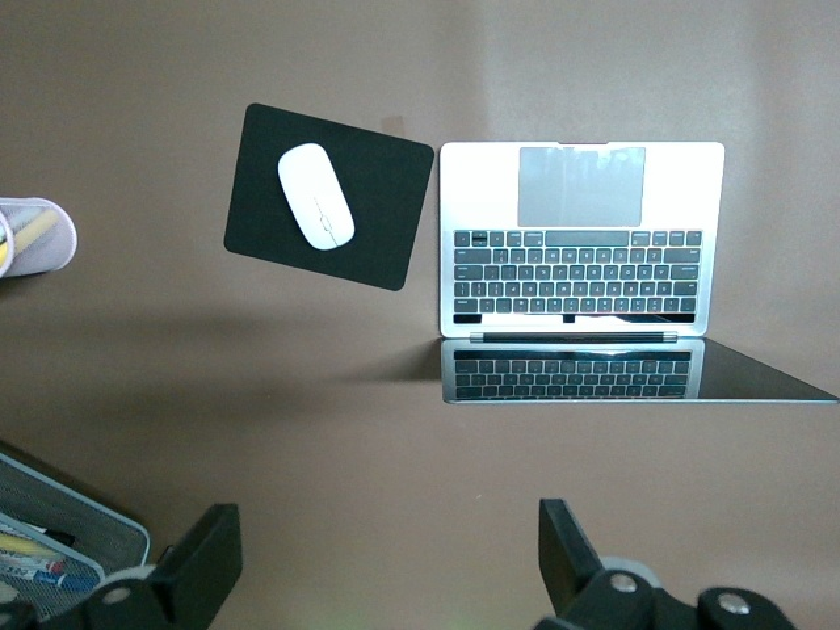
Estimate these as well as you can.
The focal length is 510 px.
- Move the jaws to point at the keyboard located at 555,272: how far each way?
- right: 6.1 in; up: 3.2 in
